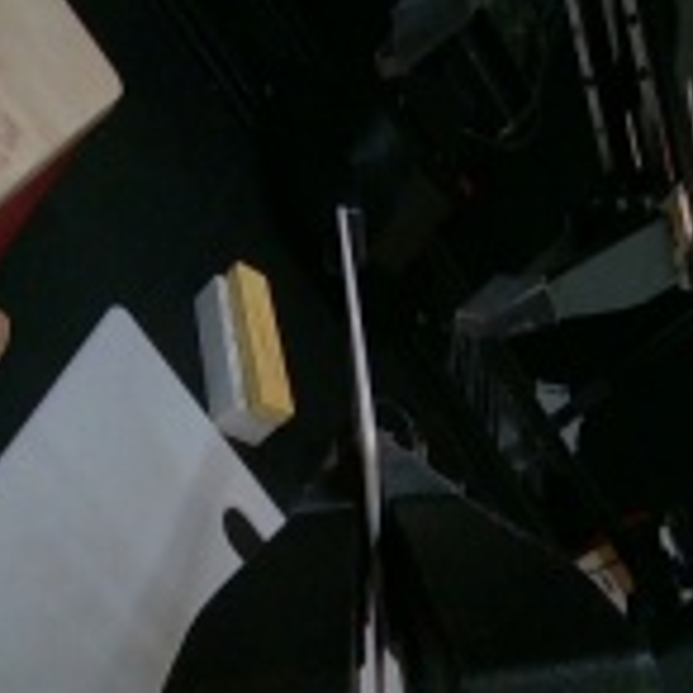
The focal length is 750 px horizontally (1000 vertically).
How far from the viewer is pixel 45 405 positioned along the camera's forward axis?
0.337 m

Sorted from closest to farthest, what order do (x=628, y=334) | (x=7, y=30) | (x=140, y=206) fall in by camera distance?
(x=7, y=30)
(x=140, y=206)
(x=628, y=334)

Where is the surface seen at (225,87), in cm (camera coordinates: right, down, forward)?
(-9.5, -15.2, 58.5)

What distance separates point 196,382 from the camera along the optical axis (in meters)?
0.427

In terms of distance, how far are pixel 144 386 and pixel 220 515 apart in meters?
0.064

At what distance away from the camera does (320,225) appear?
0.570 meters

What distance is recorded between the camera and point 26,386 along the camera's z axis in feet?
1.106

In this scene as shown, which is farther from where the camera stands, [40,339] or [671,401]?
[671,401]

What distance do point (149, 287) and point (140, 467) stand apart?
9.5 centimetres

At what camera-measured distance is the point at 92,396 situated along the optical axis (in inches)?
14.19

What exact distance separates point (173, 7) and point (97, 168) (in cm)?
18.3

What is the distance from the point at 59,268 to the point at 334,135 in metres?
0.296

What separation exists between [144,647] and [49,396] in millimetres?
96

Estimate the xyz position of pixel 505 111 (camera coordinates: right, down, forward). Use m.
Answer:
(0.129, -0.143, 0.604)

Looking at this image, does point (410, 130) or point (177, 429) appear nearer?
point (177, 429)

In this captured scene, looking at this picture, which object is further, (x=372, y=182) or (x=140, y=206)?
(x=372, y=182)

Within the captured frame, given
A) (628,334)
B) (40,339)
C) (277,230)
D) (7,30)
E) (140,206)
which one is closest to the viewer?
(7,30)

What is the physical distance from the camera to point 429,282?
2.292ft

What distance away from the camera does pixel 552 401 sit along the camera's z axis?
846mm

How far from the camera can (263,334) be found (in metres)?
0.438

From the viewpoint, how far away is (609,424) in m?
0.853

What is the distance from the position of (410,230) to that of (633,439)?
0.394m

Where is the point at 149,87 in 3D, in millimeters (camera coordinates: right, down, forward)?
(-134, -132, 507)
